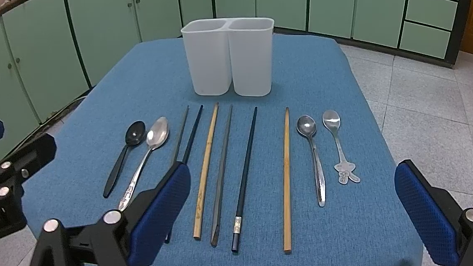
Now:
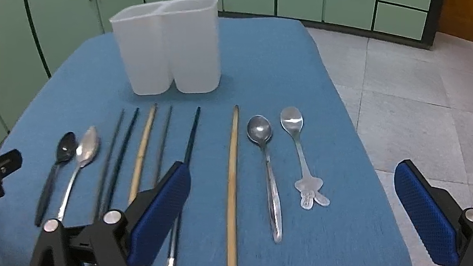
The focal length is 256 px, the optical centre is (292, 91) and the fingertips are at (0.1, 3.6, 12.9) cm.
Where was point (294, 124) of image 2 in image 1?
[333, 123]
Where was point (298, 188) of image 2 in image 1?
[337, 169]
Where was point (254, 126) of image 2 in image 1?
[302, 123]
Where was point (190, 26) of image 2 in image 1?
[251, 42]
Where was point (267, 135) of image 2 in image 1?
[313, 130]
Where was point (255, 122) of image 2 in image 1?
[303, 120]
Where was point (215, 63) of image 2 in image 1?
[269, 73]
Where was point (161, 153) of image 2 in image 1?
[226, 141]
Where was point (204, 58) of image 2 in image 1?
[261, 68]
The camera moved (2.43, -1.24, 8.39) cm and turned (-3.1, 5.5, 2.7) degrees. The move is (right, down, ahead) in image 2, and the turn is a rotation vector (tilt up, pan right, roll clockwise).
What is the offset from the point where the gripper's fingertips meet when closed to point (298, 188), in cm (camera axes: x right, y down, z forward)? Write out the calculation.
Same point in image 1: (337, 169)
Lens distortion: small
Corrected for the turn = (337, 169) rotated by (3.1, -5.5, -2.7) degrees = (315, 152)
Disparity in y = 152 − 188 = -36 px
Pixels from centre = 152 − 91 = 61 px
Depth = (focal length × move down − pixels from centre × move ahead) / disparity = (256 × (-1.24) − 61 × 8.39) / (-36) = (-317.44 − 511.79) / (-36) = -829.23 / (-36) = 23.0 cm
Right of the camera ≈ 0.6 cm
Down from the camera ≈ 9.2 cm
From the fingertips = (right, down, depth) − fingertips = (0.6, 9.2, 23.0) − (0.1, 3.6, 12.9) = (0.5, 5.6, 10.1) cm
Would closing now pinch that exact spot? no
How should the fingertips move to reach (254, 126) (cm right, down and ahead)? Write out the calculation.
Same point in image 1: (302, 123)
Lens distortion: small
Corrected for the turn = (302, 123) rotated by (3.1, -5.5, -2.7) degrees = (279, 109)
Disparity in x = 279 − 254 = 25 px
Pixels from centre = 279 − 292 = -13 px
Depth = (focal length × move right − pixels from centre × move ahead) / disparity = (256 × 2.43 − (-13) × 8.39) / 25 = (622.08 − (-109.07)) / 25 = 731.15 / 25 = 29.2 cm
Right of the camera = (x − centre x) × depth / focal length = (254 − 292) × 29.2 / 256 = -4.3 cm
Down from the camera = (y − centre y) × depth / focal length = (126 − 91) × 29.2 / 256 = 4.0 cm
From the fingertips = (right, down, depth) − fingertips = (-4.3, 4.0, 29.2) − (0.1, 3.6, 12.9) = (-4.4, 0.4, 16.3) cm
Would closing now pinch that exact spot? no
